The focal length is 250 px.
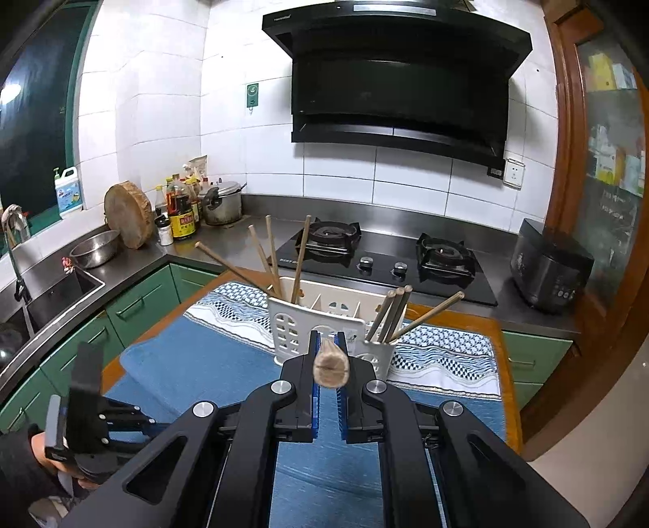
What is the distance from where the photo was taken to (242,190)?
1229mm

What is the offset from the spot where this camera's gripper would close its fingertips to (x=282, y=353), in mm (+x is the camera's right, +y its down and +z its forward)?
(-68, 90, 266)

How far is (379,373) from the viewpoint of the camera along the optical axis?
0.349 meters

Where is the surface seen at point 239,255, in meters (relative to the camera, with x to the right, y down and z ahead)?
(-0.295, -0.074, 0.848)

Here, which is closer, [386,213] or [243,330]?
[243,330]

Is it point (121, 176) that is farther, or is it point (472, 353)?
point (121, 176)

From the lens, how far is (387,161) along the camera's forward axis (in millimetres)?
952

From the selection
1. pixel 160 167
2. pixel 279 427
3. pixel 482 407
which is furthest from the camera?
pixel 160 167

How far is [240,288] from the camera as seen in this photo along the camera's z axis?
2.014 feet

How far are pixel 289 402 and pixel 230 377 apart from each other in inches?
14.11

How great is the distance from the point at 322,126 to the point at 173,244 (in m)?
0.813

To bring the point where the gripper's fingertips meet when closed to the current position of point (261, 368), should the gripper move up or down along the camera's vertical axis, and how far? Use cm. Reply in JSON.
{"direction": "down", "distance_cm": 12.1}

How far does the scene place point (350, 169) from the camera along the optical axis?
1.019 meters

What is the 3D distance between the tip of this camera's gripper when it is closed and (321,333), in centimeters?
20.4

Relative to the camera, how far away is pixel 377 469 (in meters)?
0.245

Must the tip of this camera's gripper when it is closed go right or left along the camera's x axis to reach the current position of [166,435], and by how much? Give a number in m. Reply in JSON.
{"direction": "left", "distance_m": 0.047}

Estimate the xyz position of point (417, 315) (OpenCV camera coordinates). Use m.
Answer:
(0.222, 0.092, 0.552)

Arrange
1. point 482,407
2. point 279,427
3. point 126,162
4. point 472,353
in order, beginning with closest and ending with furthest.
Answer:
point 279,427 → point 482,407 → point 472,353 → point 126,162

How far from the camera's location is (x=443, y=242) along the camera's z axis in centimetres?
87.3

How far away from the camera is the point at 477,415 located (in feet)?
0.977

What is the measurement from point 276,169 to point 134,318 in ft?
3.010

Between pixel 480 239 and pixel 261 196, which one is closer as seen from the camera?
pixel 480 239

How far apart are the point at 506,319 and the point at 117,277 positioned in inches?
50.31

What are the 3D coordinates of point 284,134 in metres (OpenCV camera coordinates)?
(-0.184, -0.664, 1.023)

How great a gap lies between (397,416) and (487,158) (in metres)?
1.048

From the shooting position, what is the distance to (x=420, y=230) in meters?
1.022

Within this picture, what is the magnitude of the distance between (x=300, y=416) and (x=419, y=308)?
1.852 feet
